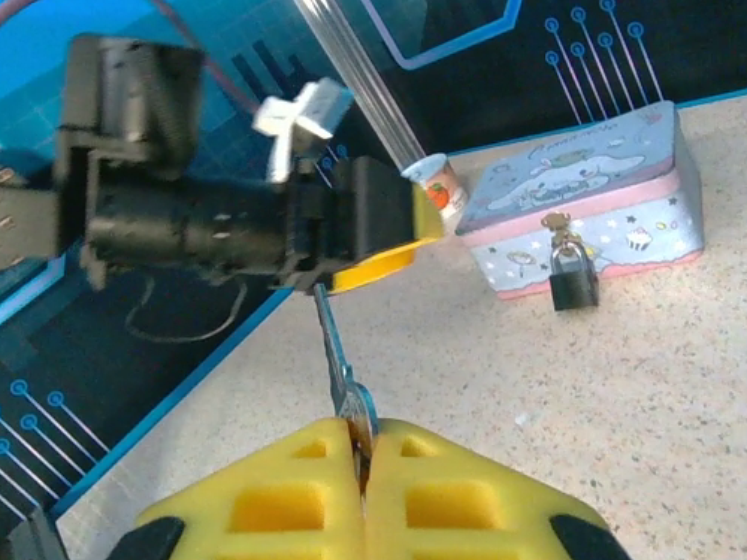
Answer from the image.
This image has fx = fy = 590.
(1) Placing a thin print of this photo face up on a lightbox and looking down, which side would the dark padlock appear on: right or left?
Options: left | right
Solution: right
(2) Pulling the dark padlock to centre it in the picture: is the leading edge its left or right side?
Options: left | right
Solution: left
